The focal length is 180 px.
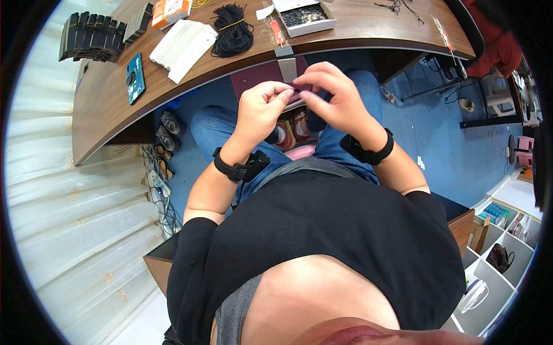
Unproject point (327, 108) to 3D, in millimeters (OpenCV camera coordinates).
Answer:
(72, -82, 236)

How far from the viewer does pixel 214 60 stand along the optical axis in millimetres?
299

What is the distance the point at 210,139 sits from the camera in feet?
1.582

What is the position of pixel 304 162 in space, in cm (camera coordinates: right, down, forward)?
(6.4, -1.0, 40.0)

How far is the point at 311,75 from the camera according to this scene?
0.735ft

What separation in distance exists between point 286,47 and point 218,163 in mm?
246

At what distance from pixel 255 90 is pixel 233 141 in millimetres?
85

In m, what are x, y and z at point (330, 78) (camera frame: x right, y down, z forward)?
(0.075, -0.124, 0.218)

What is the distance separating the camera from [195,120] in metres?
0.479

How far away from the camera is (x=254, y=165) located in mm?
345

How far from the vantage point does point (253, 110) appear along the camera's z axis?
9.52 inches

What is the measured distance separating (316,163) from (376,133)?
0.166 m

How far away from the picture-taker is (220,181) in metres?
0.307

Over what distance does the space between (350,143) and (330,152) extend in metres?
0.157

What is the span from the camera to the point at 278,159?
51.3cm

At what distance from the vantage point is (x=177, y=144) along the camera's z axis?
111.3 centimetres

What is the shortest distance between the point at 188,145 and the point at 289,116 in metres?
0.711
